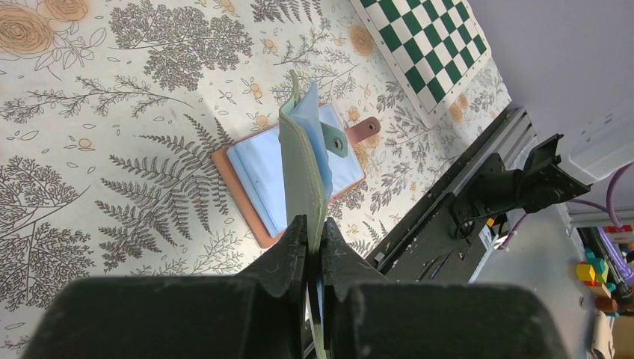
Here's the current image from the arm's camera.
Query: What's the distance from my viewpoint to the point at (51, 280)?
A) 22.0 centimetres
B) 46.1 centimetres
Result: A) 22.0 centimetres
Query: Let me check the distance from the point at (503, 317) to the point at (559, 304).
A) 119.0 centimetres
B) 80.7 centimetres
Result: B) 80.7 centimetres
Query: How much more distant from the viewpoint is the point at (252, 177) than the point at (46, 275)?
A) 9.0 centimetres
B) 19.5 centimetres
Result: A) 9.0 centimetres
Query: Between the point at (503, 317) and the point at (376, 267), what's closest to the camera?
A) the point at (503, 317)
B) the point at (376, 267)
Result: A) the point at (503, 317)
